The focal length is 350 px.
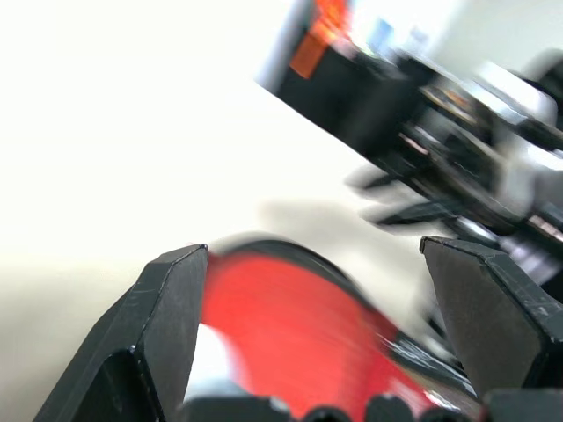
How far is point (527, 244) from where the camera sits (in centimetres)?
23.5

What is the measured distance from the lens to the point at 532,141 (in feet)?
0.635

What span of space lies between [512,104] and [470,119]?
0.024 metres

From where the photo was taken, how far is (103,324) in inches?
2.53

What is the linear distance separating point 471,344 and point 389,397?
36mm

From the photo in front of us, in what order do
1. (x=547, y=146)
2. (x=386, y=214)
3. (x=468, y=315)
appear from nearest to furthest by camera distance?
(x=468, y=315), (x=547, y=146), (x=386, y=214)

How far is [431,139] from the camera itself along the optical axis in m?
0.248

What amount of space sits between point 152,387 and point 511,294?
72 mm

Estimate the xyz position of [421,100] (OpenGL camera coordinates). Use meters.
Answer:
(0.106, 0.086, -0.265)

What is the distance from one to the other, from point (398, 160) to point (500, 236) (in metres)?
0.090

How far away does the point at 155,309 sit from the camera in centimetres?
6.7

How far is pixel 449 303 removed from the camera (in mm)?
92

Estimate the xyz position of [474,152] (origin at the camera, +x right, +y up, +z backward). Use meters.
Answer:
(0.123, 0.039, -0.222)

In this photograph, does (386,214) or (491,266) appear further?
(386,214)

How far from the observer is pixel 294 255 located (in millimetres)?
349

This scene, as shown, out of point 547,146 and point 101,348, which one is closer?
point 101,348

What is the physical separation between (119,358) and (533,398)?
0.065 m

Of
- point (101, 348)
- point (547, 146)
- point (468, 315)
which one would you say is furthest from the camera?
point (547, 146)

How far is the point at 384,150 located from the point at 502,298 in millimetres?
247

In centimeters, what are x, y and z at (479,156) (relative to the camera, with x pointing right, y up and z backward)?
(12.5, 3.6, -22.0)

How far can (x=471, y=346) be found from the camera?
0.266 feet

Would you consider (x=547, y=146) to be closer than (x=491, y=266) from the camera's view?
No

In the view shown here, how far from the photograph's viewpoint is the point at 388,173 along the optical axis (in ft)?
0.931
